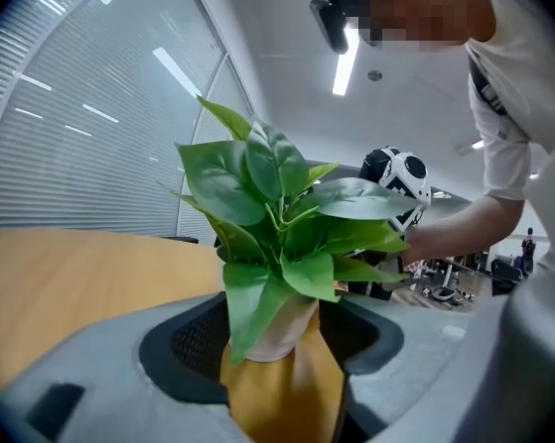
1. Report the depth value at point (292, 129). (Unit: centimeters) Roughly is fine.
304
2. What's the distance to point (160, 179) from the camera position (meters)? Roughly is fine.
0.81
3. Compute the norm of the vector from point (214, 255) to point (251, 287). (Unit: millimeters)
388
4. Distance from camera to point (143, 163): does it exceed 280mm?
Yes
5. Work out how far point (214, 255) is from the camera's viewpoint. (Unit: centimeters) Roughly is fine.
42
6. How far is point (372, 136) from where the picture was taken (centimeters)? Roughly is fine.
276
